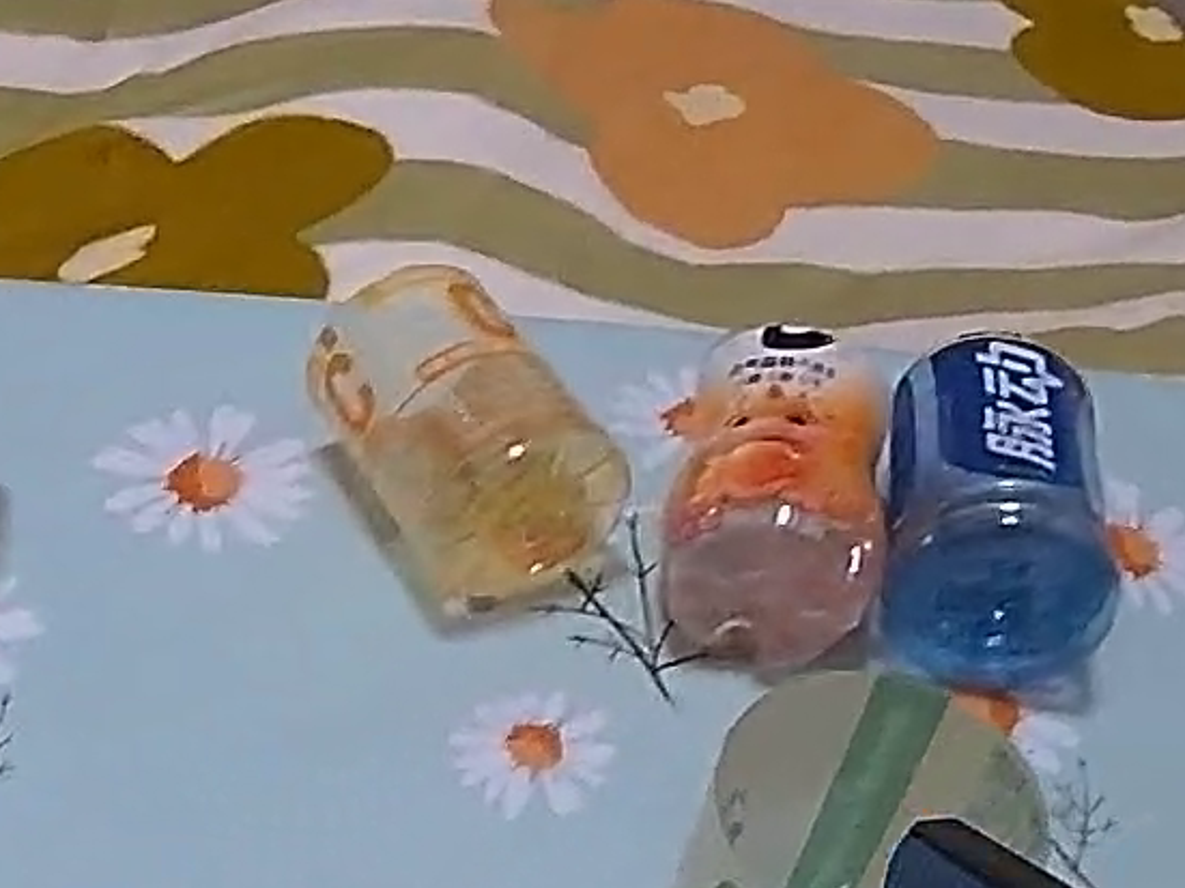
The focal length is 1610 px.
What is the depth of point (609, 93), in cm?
96.2
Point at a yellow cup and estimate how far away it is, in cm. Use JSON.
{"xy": [469, 461], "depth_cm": 39.9}
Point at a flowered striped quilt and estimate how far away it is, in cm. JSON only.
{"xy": [190, 20], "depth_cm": 100.2}
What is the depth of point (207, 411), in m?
0.48
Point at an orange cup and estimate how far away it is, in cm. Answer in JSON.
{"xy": [771, 493], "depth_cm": 38.7}
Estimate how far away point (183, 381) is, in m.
0.48
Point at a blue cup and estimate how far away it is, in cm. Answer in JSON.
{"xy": [996, 514], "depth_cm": 38.5}
